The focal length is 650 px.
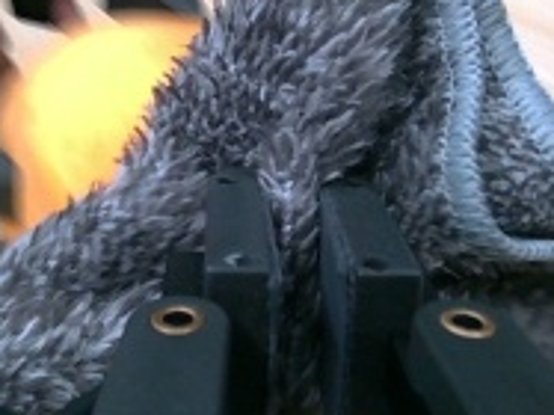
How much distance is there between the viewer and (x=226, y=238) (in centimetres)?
8.0

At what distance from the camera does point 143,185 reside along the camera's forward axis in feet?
0.304

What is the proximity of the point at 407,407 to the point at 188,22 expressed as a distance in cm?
12.0

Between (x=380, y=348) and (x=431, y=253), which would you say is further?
(x=431, y=253)

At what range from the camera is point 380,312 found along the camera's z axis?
0.249 feet

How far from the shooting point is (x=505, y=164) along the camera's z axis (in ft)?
0.315

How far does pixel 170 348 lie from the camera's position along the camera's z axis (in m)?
0.066

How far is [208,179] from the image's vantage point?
9.4 cm

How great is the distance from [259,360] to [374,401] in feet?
0.049

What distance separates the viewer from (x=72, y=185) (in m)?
0.130

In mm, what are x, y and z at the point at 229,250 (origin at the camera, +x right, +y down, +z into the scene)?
(-6, 5, 78)

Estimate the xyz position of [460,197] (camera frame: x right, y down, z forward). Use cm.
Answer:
(2.6, -0.2, 9.4)

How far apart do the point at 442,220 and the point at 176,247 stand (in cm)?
3.8

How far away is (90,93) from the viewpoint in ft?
0.445

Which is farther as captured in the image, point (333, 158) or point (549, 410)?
point (333, 158)

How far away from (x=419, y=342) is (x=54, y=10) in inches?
7.26

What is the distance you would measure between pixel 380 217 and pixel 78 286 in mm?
43

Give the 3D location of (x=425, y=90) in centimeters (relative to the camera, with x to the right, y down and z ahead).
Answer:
(2.1, -1.7, 9.6)

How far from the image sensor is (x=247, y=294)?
2.94 inches

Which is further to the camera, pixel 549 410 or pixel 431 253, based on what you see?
pixel 431 253
